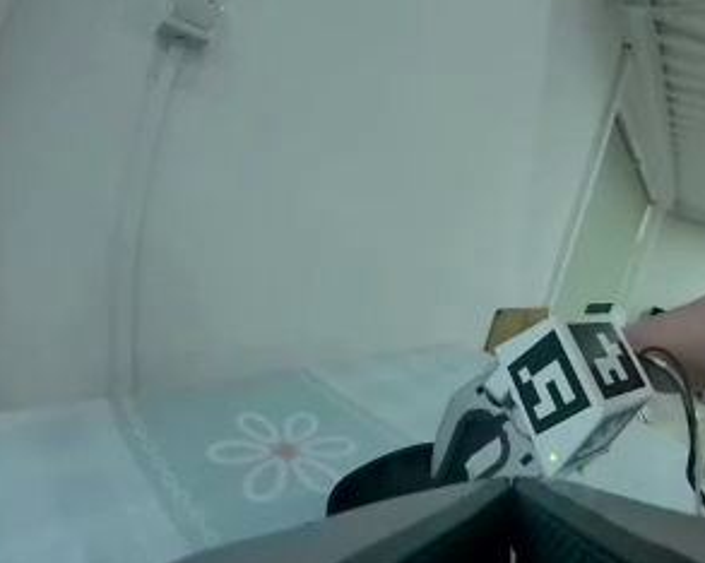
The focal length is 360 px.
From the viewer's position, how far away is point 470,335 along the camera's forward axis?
1315 mm

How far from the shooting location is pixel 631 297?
123.15 inches

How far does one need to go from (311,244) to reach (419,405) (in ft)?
1.380

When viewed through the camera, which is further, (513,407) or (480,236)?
(480,236)

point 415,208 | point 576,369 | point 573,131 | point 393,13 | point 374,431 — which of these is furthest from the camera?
point 573,131

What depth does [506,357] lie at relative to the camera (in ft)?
0.715

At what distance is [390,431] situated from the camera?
0.450m

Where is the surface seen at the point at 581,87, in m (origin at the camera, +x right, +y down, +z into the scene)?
(0.899, -0.878, 1.253)

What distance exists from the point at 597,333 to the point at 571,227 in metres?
1.721

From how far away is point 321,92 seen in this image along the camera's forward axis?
2.285 feet

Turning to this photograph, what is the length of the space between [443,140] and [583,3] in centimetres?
97.2

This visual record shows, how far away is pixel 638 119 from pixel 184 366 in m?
2.806

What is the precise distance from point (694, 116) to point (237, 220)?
2825mm

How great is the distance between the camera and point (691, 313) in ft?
0.575

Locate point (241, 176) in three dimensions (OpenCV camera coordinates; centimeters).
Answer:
(-19.8, -17.9, 67.2)

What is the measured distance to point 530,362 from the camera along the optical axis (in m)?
0.197

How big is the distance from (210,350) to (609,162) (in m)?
2.554

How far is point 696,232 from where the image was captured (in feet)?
8.735

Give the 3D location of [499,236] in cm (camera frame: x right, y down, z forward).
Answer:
(51.1, -16.8, 123.0)

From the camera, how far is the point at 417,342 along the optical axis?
3.702 ft

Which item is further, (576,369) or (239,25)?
(239,25)

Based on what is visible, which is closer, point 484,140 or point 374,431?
point 374,431

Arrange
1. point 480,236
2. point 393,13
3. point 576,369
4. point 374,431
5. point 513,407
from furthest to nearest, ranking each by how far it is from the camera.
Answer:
point 480,236, point 393,13, point 374,431, point 513,407, point 576,369
